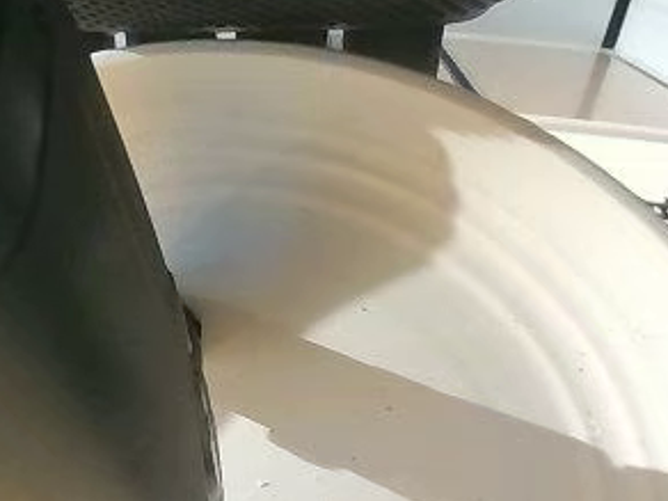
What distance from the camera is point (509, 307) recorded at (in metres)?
0.127

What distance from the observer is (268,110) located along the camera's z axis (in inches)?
4.61

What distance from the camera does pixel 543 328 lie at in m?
0.127

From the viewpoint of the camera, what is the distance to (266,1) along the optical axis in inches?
3.65

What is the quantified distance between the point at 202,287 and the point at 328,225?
2.9 centimetres

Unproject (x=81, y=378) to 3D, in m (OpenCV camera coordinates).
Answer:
(-0.024, 0.012, 0.064)

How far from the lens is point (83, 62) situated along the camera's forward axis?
0.195 ft

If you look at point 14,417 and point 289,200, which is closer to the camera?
point 14,417

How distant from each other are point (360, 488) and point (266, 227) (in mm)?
59

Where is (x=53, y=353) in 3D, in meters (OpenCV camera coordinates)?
(-0.026, 0.009, 0.060)

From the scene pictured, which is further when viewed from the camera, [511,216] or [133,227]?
[511,216]

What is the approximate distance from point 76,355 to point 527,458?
0.102m

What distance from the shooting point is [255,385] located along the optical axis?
0.144m

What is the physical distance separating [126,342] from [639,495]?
10.2 centimetres

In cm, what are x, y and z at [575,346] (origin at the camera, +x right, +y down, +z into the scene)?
(4.0, 1.7, 12.6)

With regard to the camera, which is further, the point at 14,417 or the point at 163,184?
the point at 163,184

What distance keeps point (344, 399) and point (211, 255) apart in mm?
40

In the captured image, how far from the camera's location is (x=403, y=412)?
0.142 meters

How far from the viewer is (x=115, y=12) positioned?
95 mm

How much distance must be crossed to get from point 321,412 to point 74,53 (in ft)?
0.334

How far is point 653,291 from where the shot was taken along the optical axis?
11.6cm
